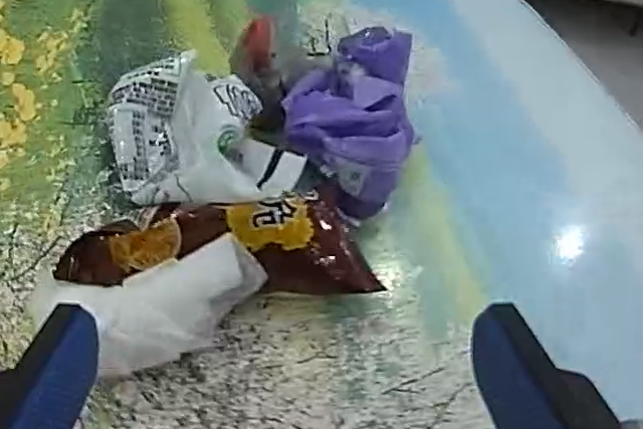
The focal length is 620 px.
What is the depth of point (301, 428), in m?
0.186
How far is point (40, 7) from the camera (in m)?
0.344
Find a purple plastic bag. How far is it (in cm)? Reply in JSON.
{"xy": [348, 124], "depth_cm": 23.4}
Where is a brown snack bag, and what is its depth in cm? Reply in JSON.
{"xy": [297, 237], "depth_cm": 20.9}
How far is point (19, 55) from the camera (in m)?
0.305
